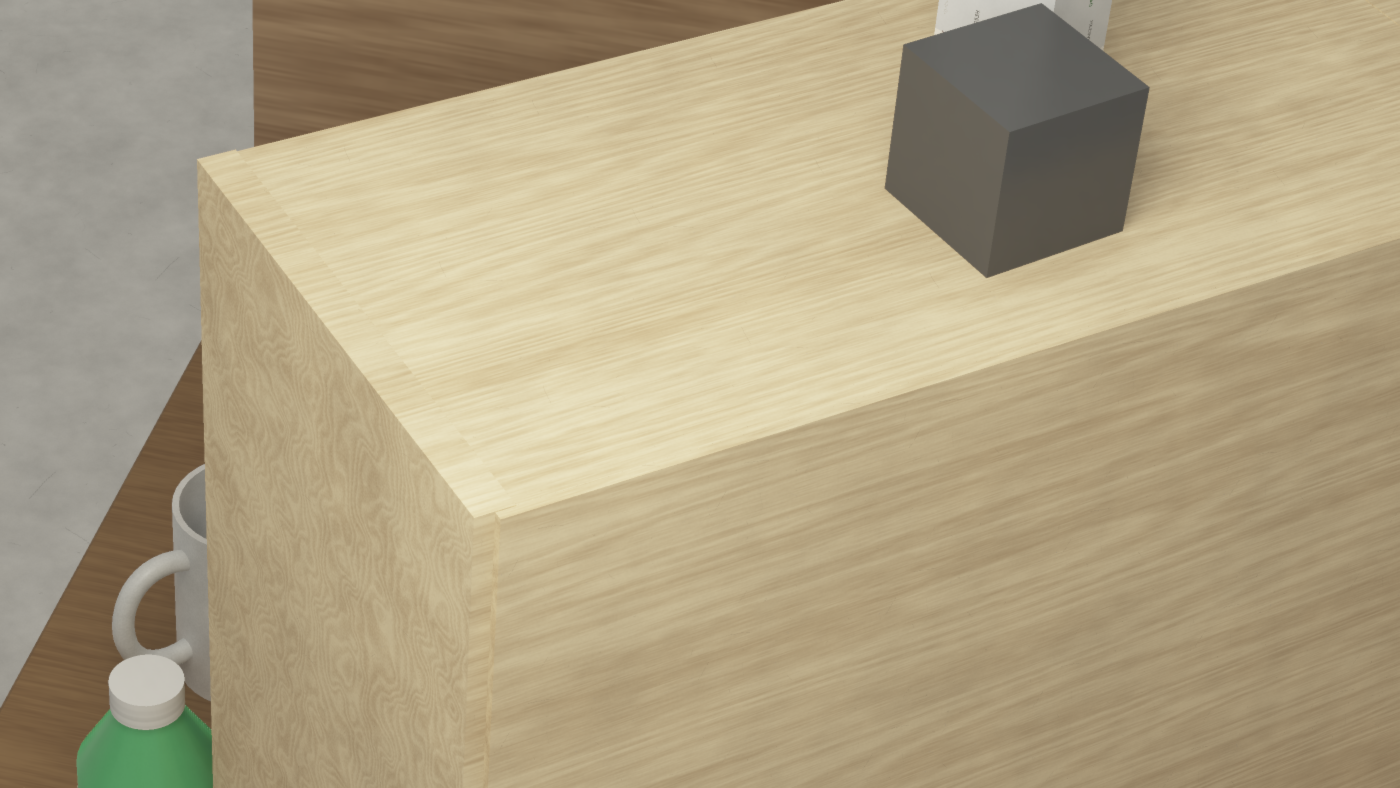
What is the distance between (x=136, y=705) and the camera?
131.0 centimetres

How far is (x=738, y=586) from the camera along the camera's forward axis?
107.6 cm

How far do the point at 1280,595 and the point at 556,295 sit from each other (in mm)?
326

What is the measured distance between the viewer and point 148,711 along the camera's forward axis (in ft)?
4.305

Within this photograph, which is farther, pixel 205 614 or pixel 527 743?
pixel 205 614

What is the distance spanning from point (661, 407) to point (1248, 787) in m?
0.383

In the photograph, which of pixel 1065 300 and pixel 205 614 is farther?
pixel 205 614

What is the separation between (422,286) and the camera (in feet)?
3.570

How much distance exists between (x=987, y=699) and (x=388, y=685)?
8.75 inches

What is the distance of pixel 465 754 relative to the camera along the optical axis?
1060 millimetres

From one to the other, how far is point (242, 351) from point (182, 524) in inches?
13.34

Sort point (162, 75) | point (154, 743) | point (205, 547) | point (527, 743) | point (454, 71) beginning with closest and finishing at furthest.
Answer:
point (527, 743) → point (154, 743) → point (205, 547) → point (454, 71) → point (162, 75)

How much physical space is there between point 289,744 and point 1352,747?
43.2cm

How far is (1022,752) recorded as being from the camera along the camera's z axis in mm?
1216

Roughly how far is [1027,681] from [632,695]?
0.179m

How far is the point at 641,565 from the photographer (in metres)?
1.045

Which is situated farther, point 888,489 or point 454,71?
point 454,71

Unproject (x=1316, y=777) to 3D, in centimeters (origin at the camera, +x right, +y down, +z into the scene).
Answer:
(24.9, 15.5, 133.6)

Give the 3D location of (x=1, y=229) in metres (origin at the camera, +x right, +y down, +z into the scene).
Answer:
(-0.622, -0.146, 2.942)

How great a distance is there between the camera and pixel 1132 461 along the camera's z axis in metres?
1.147

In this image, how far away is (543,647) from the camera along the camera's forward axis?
1.043 metres

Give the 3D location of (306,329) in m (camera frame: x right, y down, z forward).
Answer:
(-0.129, -0.021, 1.084)

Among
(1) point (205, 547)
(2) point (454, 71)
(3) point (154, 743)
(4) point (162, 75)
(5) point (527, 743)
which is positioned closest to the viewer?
(5) point (527, 743)
